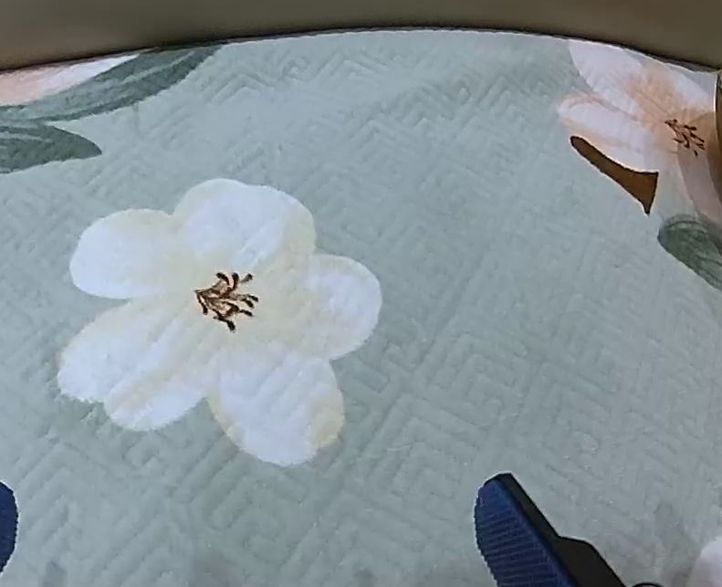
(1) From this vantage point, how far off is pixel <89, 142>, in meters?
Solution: 0.270m.
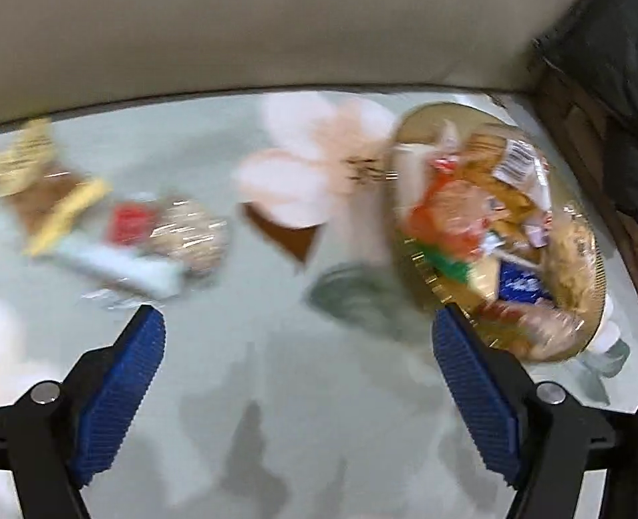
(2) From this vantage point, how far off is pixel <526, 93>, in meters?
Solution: 0.626m.
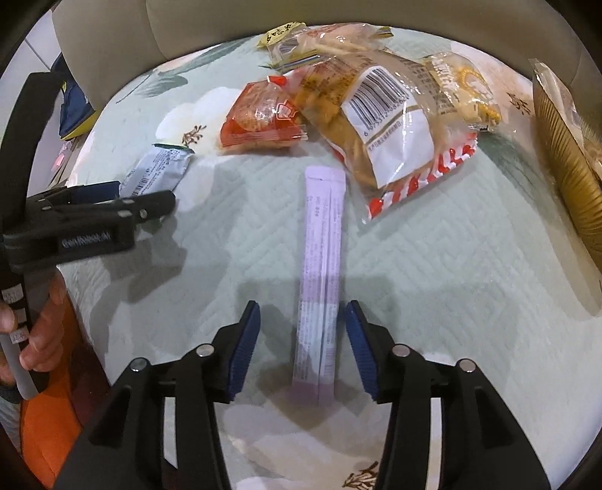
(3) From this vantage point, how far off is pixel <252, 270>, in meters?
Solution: 0.137m.
